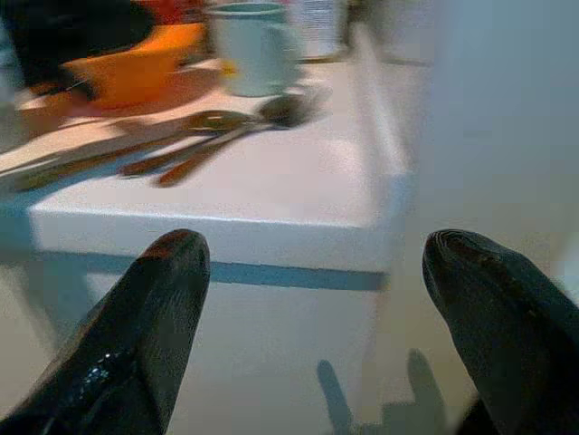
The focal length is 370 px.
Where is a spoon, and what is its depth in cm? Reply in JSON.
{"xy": [210, 121], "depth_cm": 32.0}
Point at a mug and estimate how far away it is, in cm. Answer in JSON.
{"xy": [256, 43], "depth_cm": 35.0}
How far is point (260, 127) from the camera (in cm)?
31.2
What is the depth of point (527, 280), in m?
0.069
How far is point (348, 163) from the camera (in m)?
0.255
